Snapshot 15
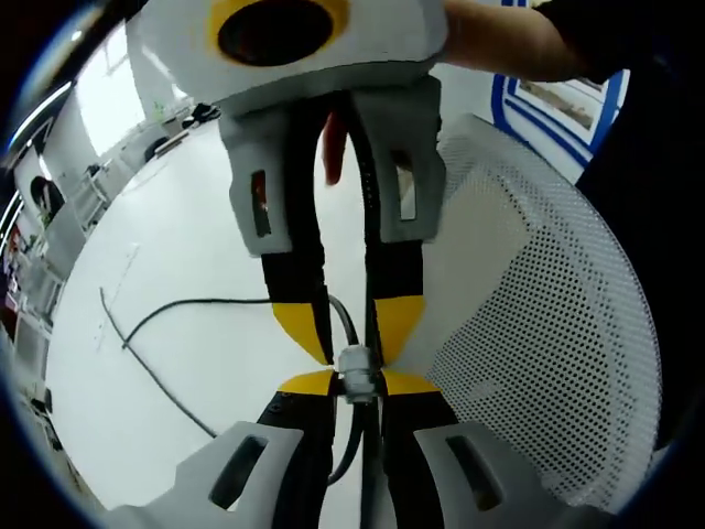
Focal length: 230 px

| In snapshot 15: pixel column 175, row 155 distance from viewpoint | 71.4 centimetres |
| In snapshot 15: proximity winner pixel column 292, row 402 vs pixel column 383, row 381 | pixel column 292, row 402 |
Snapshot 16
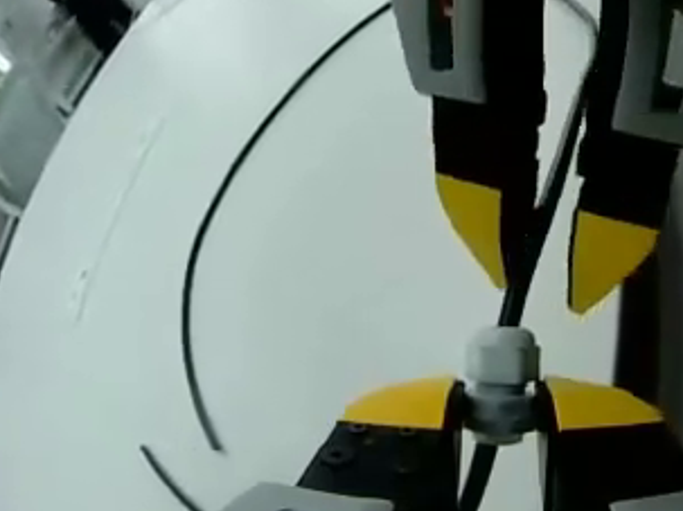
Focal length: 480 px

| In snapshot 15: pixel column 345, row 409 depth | 22.3 centimetres |
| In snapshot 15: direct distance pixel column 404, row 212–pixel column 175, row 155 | 113.5 centimetres |
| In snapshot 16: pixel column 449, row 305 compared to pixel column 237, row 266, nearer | pixel column 449, row 305 |
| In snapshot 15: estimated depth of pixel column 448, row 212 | 20.8 centimetres |
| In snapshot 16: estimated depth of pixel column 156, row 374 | 38.9 centimetres |
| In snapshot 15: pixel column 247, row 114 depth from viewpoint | 6.5 centimetres |
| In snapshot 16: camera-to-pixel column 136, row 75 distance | 80.6 centimetres |
